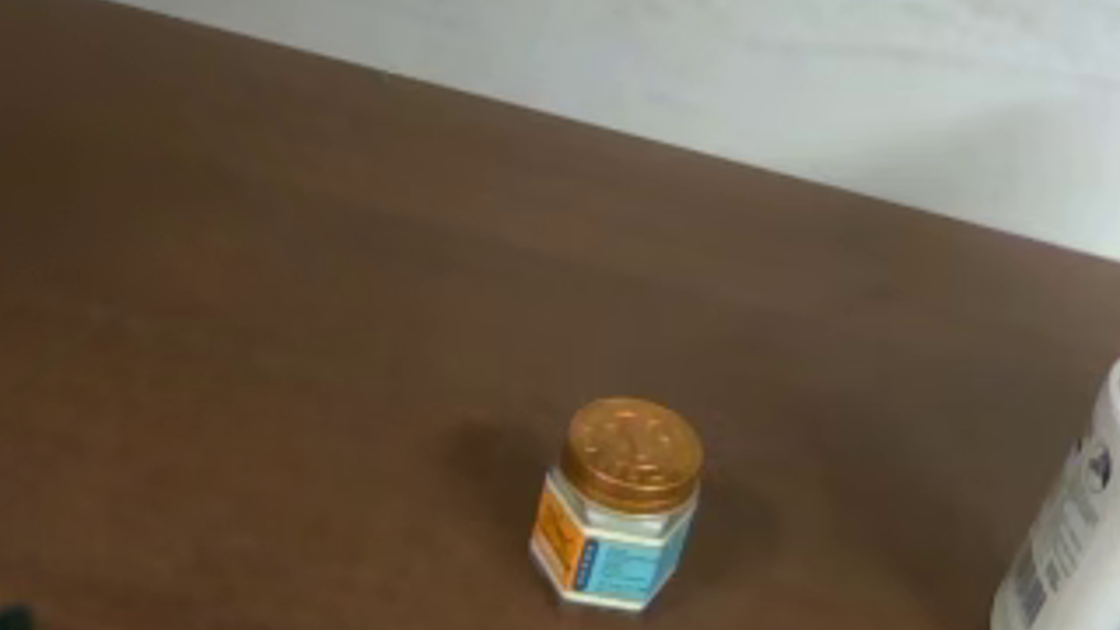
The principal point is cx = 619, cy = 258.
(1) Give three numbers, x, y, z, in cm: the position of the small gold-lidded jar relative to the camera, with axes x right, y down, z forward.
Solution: [0.0, 6.6, 30.2]
